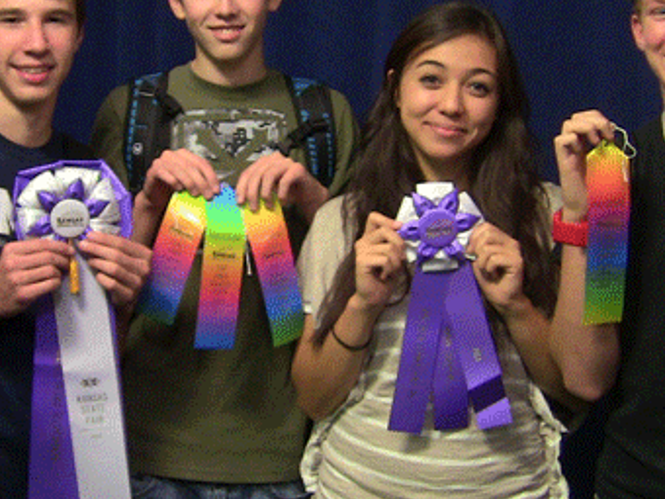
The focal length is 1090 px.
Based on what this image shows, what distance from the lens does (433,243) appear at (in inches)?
61.6

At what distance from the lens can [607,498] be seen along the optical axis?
64.8 inches

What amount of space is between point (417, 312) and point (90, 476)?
55cm

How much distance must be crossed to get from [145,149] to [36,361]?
1.33ft

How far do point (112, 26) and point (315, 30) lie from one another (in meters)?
0.71

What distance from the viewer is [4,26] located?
1667 mm

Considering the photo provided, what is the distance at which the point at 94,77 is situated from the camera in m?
2.96

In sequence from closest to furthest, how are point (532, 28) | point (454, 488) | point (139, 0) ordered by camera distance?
1. point (454, 488)
2. point (532, 28)
3. point (139, 0)

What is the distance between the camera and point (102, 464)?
1627 millimetres

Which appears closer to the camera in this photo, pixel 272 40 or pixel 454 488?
pixel 454 488

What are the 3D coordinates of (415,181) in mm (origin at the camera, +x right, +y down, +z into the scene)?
(130, -108, 1733)

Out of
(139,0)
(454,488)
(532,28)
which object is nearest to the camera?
(454,488)

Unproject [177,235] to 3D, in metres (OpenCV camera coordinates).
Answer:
(-0.24, -0.02, 1.67)

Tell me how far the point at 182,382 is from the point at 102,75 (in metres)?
1.44

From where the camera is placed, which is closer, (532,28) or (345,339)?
(345,339)

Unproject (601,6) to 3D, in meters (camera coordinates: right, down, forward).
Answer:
(0.53, -0.48, 2.18)

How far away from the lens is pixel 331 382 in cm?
161

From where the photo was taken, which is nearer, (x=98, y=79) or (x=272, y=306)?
(x=272, y=306)

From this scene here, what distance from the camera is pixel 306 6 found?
2.54m

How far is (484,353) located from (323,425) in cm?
28

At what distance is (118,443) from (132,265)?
0.27m

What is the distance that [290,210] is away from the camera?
1834 mm

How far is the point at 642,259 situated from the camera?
1.62 meters
